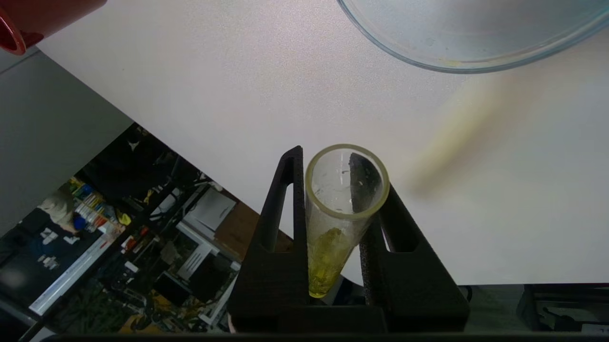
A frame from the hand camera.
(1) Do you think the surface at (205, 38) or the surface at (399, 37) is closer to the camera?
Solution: The surface at (399, 37).
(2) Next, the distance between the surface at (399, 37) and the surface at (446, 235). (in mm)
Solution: About 187 mm.
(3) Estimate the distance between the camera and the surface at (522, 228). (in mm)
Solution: About 197 mm.
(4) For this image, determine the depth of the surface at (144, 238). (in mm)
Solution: About 1973 mm.
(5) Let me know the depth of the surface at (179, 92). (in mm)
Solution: About 318 mm.
